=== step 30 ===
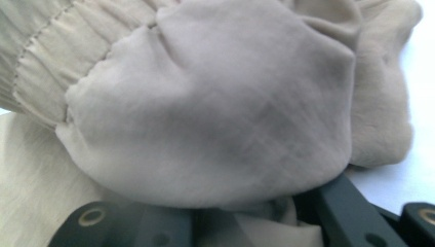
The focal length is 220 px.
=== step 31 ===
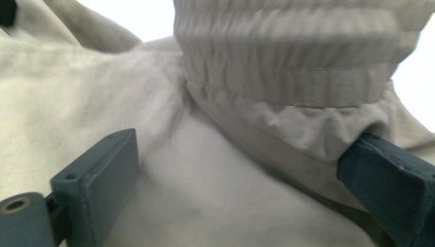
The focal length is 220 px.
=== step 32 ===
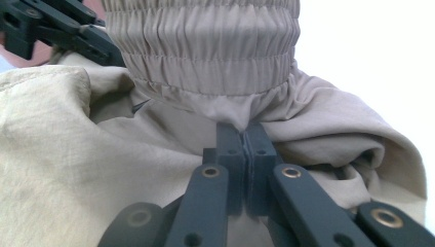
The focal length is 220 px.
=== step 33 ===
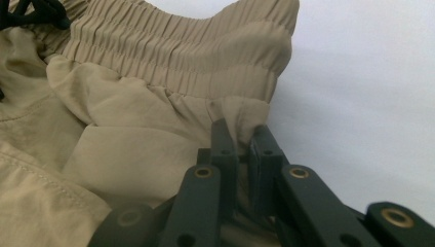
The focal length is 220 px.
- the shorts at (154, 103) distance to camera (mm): 163
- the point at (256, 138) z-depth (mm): 90
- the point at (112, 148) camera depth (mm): 130
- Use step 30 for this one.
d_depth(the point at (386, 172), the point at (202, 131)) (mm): 30
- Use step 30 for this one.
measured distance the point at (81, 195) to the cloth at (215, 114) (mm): 83
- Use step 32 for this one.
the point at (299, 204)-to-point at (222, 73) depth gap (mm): 32
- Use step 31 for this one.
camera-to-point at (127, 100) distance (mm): 103
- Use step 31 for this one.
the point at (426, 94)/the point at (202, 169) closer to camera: point at (202, 169)
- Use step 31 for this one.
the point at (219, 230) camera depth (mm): 81
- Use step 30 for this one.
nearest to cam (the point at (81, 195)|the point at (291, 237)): point at (291, 237)
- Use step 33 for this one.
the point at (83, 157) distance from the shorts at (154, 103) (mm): 58
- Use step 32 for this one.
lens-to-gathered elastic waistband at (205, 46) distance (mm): 84
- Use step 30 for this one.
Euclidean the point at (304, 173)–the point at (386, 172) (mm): 52
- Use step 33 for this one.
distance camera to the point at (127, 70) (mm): 188
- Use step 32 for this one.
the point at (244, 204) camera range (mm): 84
